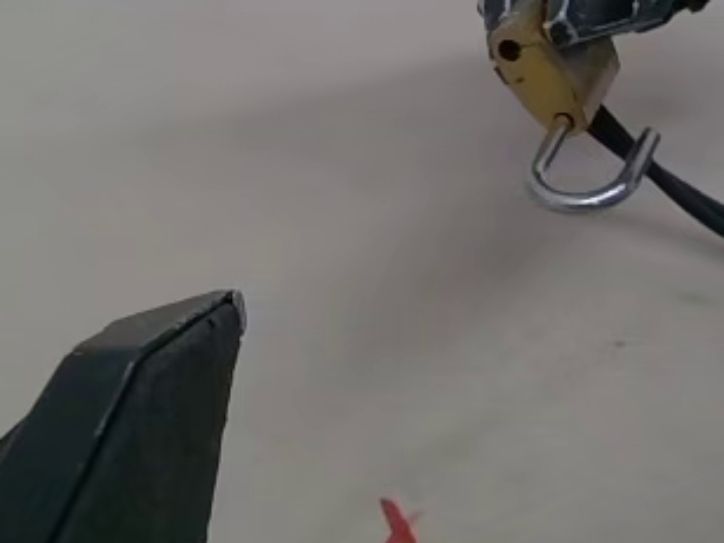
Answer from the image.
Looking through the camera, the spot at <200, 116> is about 309 millimeters away.
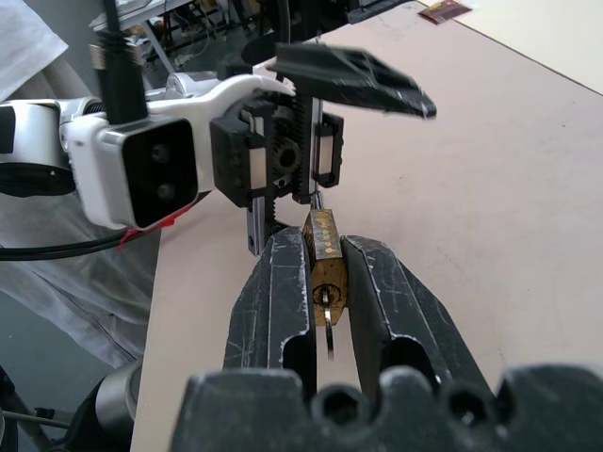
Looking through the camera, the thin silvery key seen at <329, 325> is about 93 millimeters away.
